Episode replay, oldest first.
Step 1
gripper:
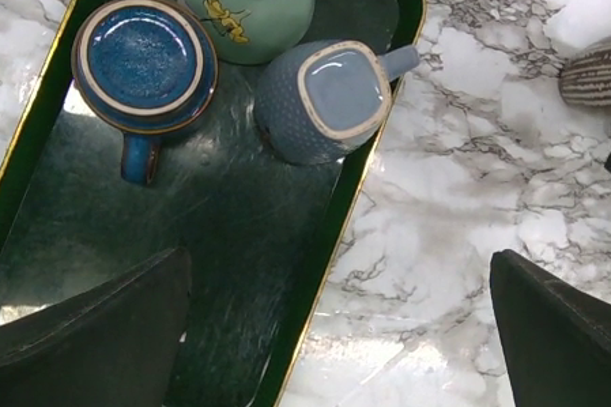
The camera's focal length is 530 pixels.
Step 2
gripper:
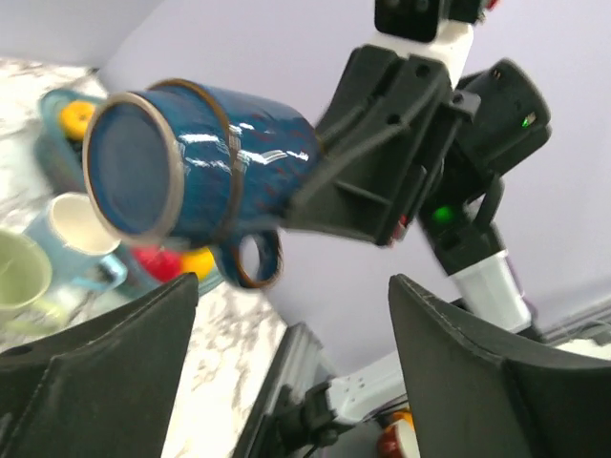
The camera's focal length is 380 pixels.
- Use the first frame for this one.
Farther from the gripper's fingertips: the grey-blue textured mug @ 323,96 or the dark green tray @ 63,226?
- the dark green tray
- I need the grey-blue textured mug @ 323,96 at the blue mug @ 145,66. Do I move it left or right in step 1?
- left
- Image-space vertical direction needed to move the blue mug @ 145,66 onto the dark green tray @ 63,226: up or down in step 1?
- down
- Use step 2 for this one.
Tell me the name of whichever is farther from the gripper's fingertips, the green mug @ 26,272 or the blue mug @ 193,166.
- the green mug
